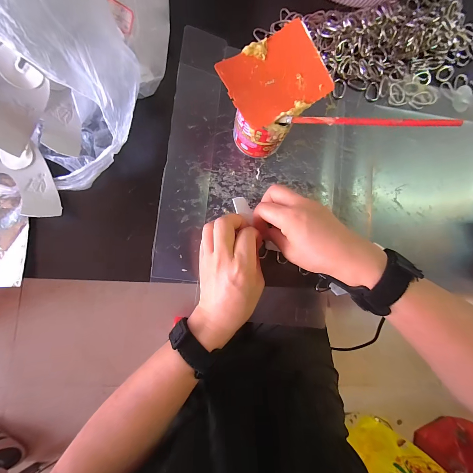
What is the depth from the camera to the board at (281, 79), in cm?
24.0
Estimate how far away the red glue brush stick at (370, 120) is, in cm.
22.8
